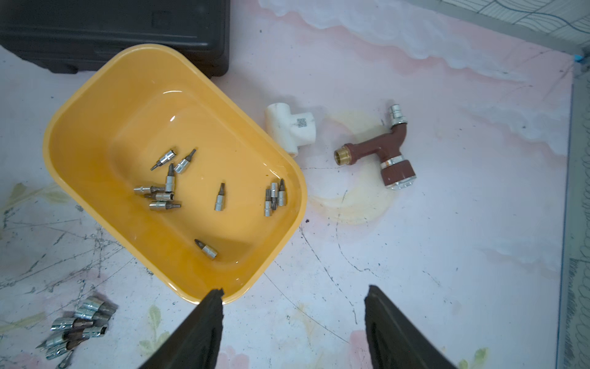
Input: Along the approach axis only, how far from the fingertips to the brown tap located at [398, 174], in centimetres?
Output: 17.2
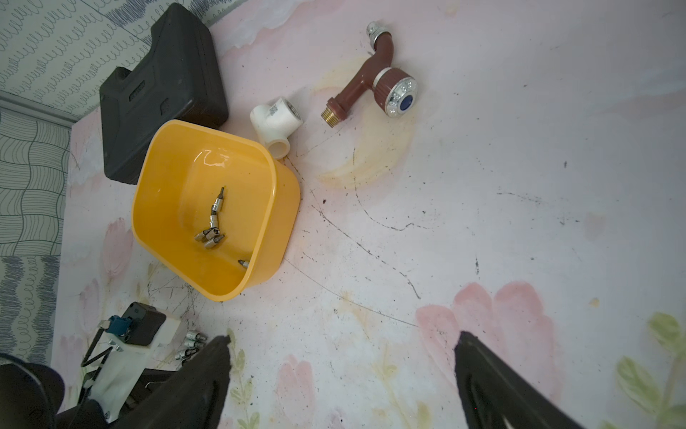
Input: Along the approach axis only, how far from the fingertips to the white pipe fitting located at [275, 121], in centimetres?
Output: 23.8
